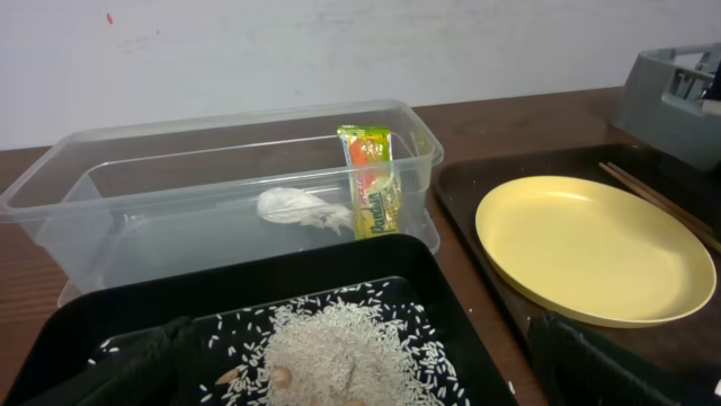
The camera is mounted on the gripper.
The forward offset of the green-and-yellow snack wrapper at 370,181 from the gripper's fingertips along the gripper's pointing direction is 18.3 cm.
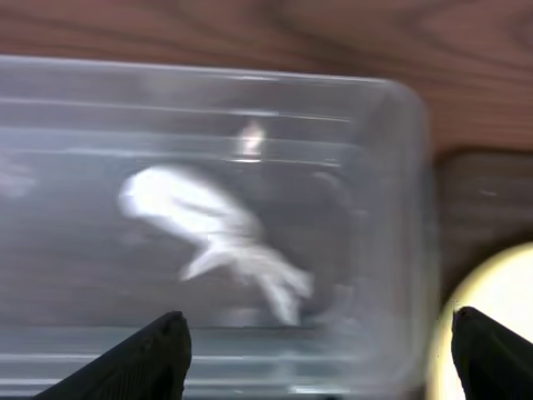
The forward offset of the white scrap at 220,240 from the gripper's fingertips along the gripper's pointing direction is 11.7 cm.
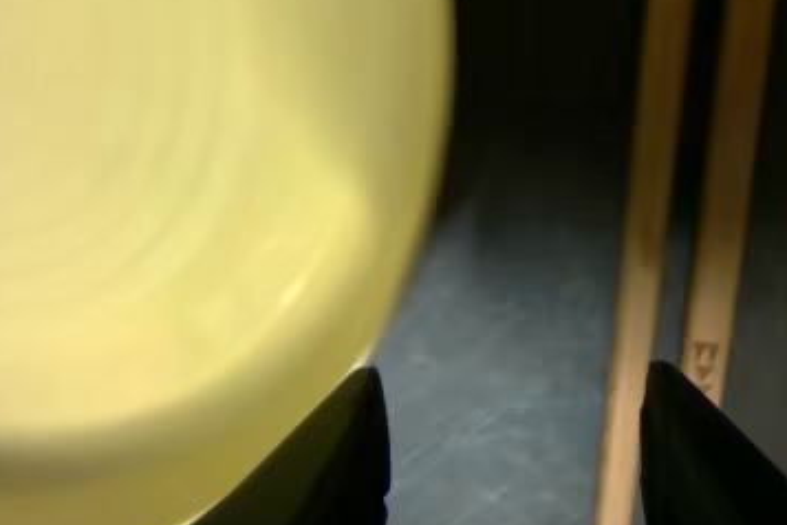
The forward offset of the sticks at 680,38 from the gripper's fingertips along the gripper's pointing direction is 4.1 cm.
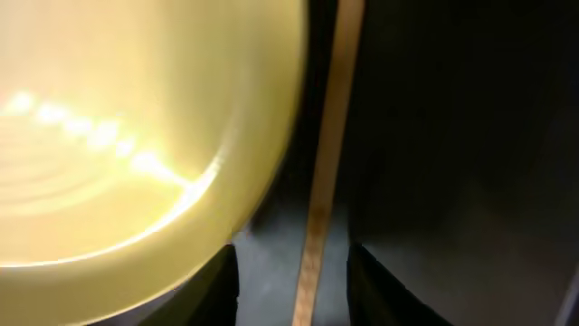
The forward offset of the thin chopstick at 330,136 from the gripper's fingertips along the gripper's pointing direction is 1.6 cm.
